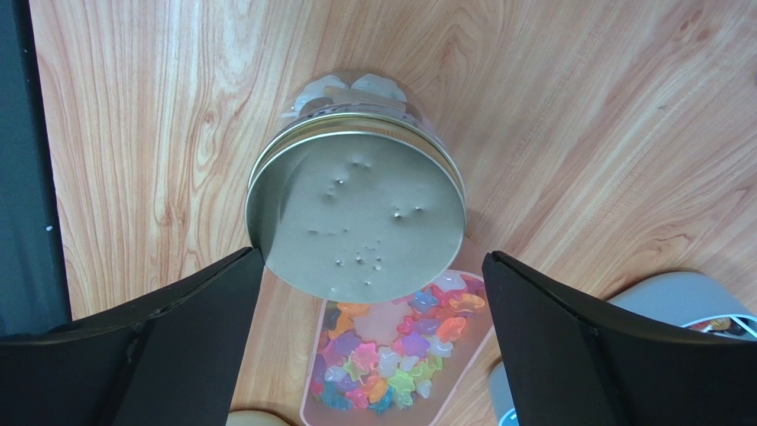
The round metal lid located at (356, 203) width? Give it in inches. 3.3 in
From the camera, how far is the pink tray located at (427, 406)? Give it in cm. 29.6 cm
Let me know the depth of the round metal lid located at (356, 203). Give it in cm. 13.9 cm
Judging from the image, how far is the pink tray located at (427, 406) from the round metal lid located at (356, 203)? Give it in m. 0.226 m
